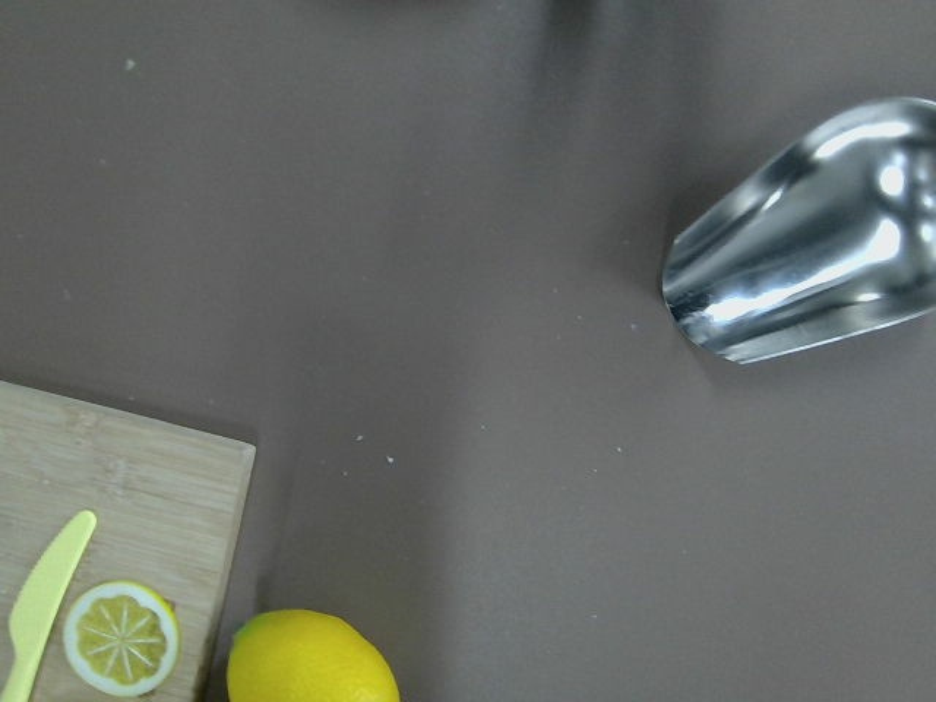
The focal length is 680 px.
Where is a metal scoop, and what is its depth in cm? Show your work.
Position in the image: (816, 255)
Edge pixels: (785, 150), (838, 338)
Span in pixels = √((838 - 785)² + (338 - 150)²) = 195 px
Actual span ≈ 9.2 cm
Distance = focal length × actual span / span in pixels = 680 × 9.2 / 195 = 32.1 cm
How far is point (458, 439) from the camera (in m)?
0.351
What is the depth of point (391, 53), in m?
0.351
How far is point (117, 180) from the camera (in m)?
0.360
